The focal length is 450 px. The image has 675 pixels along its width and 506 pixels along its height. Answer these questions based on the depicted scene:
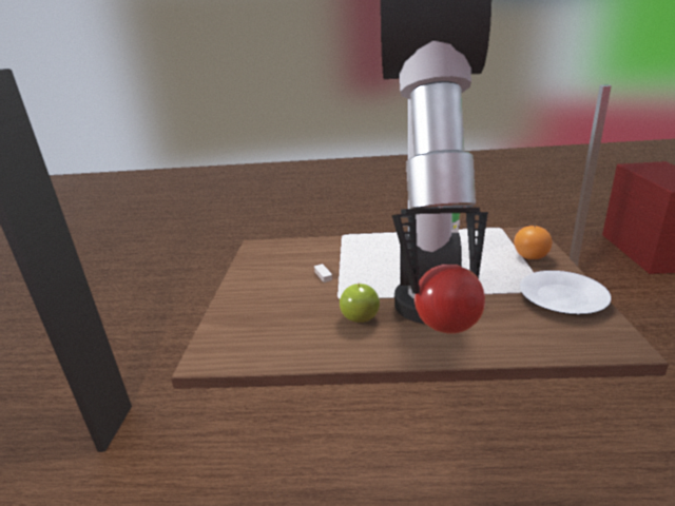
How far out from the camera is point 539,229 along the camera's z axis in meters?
1.055

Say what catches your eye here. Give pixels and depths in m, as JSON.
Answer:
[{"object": "plate", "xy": [564, 292], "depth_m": 0.938}]

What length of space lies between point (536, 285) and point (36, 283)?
1446 mm

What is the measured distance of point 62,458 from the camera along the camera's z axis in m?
1.743

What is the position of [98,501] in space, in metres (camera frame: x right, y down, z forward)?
(-0.826, 0.859, 1.566)

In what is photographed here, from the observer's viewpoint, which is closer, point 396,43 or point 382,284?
point 396,43

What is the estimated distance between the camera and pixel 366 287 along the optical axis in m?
0.883

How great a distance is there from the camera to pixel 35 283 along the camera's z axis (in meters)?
1.420

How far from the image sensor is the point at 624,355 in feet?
2.507

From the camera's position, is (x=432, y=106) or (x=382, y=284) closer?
(x=432, y=106)

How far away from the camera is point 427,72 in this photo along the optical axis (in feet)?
1.599

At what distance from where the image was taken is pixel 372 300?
2.850 ft

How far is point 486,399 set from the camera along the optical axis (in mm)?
1868

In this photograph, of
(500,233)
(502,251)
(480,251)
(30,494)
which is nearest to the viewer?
(480,251)

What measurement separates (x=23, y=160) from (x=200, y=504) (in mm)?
1248

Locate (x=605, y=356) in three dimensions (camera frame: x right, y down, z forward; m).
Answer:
(0.453, 0.175, 0.765)

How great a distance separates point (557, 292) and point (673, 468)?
1.108 m

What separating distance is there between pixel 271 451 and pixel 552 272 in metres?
1.233
